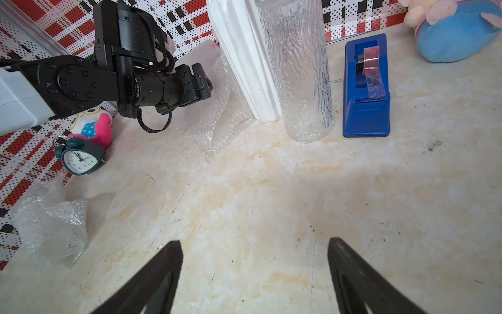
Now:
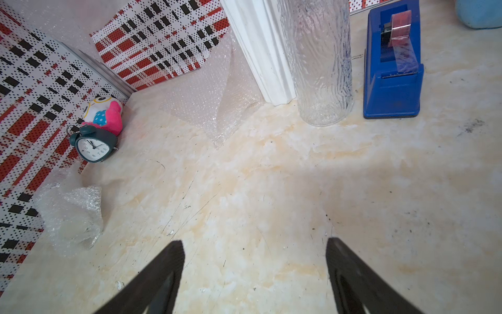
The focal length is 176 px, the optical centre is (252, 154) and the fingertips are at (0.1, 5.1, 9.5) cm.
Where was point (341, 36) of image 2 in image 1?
[320, 67]
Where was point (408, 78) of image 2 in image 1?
[378, 104]
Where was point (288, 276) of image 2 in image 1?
[275, 287]
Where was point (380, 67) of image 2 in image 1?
[355, 92]
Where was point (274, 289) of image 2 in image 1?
[261, 299]
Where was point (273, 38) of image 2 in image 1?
[261, 64]
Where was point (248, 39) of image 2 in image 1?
[239, 63]
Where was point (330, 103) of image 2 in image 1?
[313, 122]
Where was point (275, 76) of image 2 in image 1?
[264, 96]
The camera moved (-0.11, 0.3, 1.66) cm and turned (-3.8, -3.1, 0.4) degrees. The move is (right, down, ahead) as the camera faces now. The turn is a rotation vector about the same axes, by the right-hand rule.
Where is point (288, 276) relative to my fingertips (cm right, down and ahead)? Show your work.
Match in image 1: (275, 287)
Lens distortion: small
With the camera's turn undone = (275, 287) rotated by (3.8, 3.1, -0.4) degrees = (284, 270)
Disparity in y = 270 - 276 = -6 px, too small to triangulate
Estimated depth ≈ 20.6 cm
Right of the camera ≈ 4.2 cm
Down from the camera ≈ 13.4 cm
Offset = (right, down, depth) - fingertips = (4.2, 13.4, 20.6) - (0.1, 5.1, 9.5) = (4.1, 8.3, 11.1) cm
Between the fingers? no
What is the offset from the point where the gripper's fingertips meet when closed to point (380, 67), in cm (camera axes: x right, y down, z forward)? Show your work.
Match in image 1: (355, 92)
Lens distortion: small
With the camera's turn undone = (355, 92) rotated by (3.8, 3.1, -0.4) degrees = (371, 75)
Disparity in x = 371 - 380 = -9 px, too small to triangulate
Estimated depth ≈ 23.0 cm
Right of the camera ≈ 16.8 cm
Down from the camera ≈ -10.7 cm
Offset = (right, down, depth) - fingertips = (16.8, -10.7, 23.0) - (0.1, 5.1, 9.5) = (16.7, -15.8, 13.5) cm
Between the fingers? no
